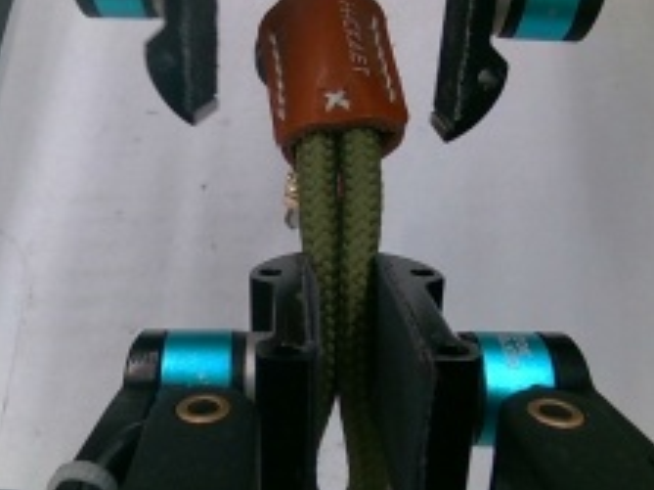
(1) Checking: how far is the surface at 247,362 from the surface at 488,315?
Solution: 17.4 cm
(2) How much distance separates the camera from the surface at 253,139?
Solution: 26.6 cm
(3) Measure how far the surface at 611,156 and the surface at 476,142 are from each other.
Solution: 5.3 cm
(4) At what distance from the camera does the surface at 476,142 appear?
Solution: 26.6 cm
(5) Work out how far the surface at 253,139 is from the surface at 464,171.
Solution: 8.6 cm
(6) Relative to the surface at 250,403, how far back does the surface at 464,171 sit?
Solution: 19.4 cm
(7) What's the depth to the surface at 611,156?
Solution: 26.3 cm
